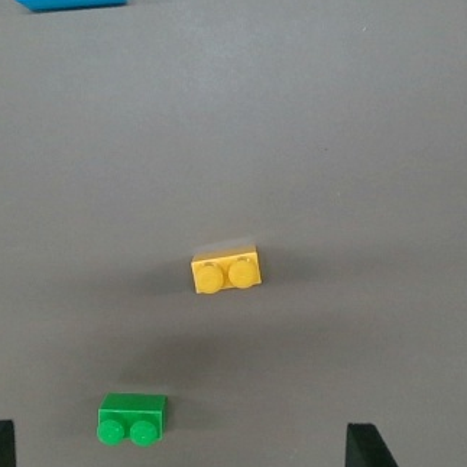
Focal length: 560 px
the yellow block estimated length	2.4 in.
the yellow block grasp width	1.3 in.
the green brick physical width	2.5 in.
